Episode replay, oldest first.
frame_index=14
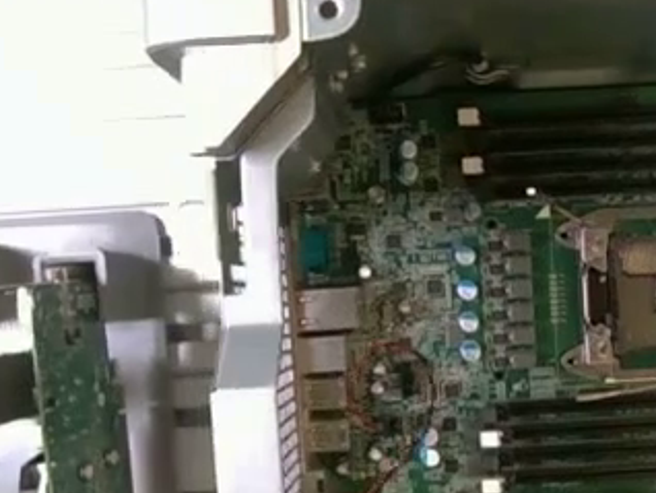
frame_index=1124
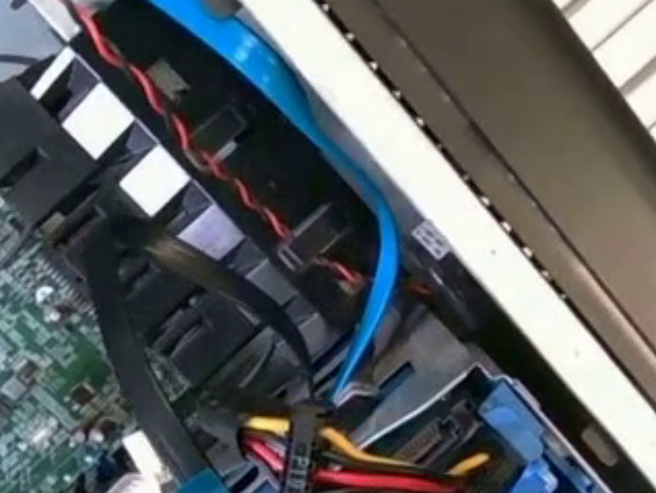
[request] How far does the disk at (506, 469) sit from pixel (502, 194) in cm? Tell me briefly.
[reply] That's roughly 5.7 cm.
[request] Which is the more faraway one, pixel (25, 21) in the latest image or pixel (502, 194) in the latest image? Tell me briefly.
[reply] I think pixel (25, 21) in the latest image.
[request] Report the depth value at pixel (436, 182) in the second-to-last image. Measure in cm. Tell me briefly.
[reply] Depth: 35.9 cm.
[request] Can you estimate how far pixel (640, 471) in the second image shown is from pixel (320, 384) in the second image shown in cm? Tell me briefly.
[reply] I get 9.5 cm.
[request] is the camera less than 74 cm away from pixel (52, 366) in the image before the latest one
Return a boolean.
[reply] True
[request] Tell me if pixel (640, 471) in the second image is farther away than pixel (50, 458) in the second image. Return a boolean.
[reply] False
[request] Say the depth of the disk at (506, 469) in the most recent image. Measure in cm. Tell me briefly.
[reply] Somewhere near 16.4 cm.
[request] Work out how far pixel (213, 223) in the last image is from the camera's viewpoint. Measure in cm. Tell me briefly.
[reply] The depth is 22.6 cm.
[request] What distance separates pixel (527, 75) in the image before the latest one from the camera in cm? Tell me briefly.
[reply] Depth: 34.7 cm.
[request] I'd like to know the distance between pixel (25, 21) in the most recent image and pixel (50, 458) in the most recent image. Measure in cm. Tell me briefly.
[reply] approx 15.8 cm
